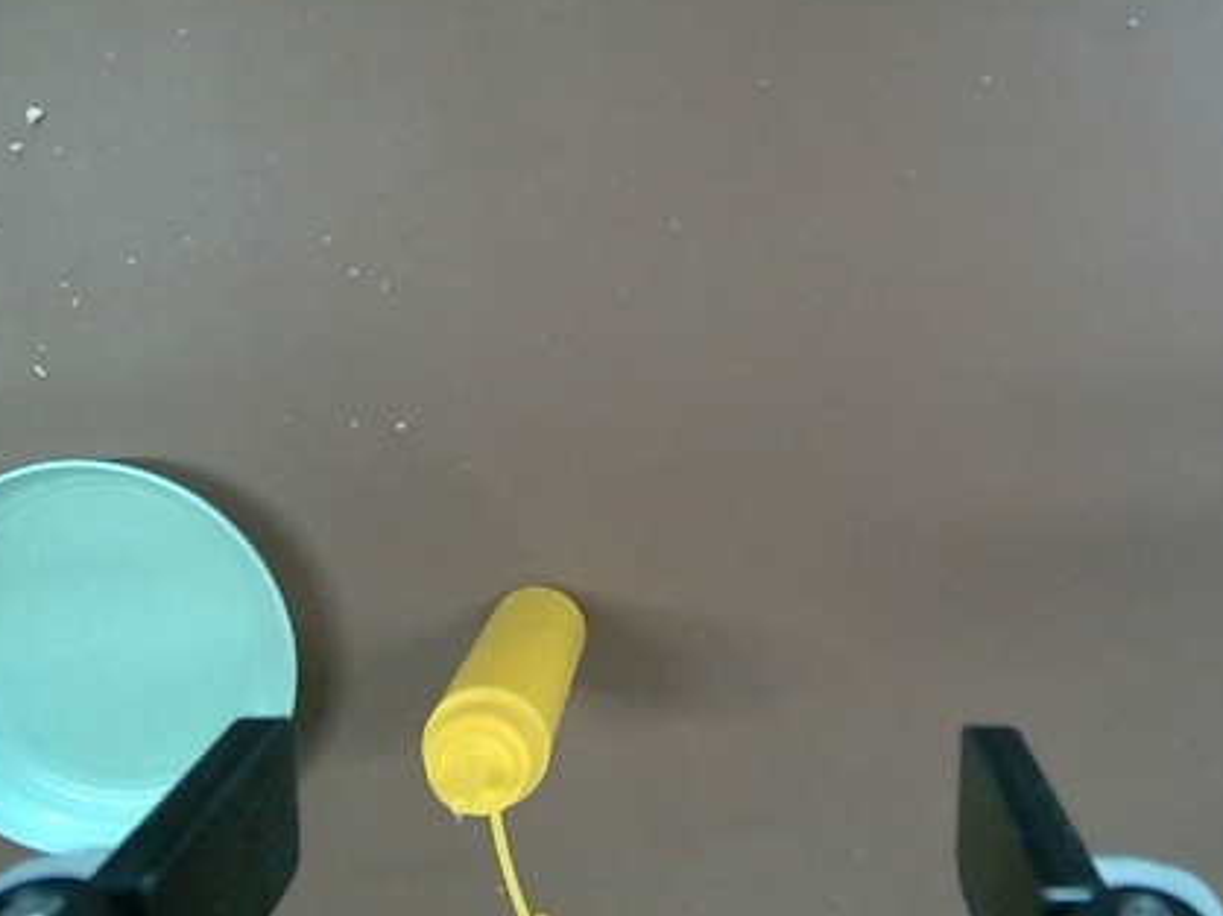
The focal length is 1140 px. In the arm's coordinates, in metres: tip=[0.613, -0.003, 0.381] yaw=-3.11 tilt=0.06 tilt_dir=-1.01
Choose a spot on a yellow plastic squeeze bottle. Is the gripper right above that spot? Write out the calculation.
Yellow plastic squeeze bottle: pixel (487, 744)
Where the gripper would land: (705, 410)
Offset right in the image ≈ -0.077 m
Offset up in the image ≈ -0.104 m
Image right, in the arm's axes = (cos(yaw), sin(yaw)) = (cos(-3.11), sin(-3.11)) = (-1.000, -0.032)
Image up, in the arm's axes = (-sin(yaw), cos(yaw)) = (0.032, -1.000)
Move = offset right × image right + offset up × image up = -0.077 × (-1.000, -0.032) + (-0.104) × (0.032, -1.000) = (0.074, 0.106) m
Target = tip + move = (0.613, -0.003) + (0.074, 0.106) = (0.687, 0.103) m
Length of the move = √(0.074² + 0.106²) = 0.129 m
Lined up (within 0.02 m)? 0.129 ≥ 0.02, so no
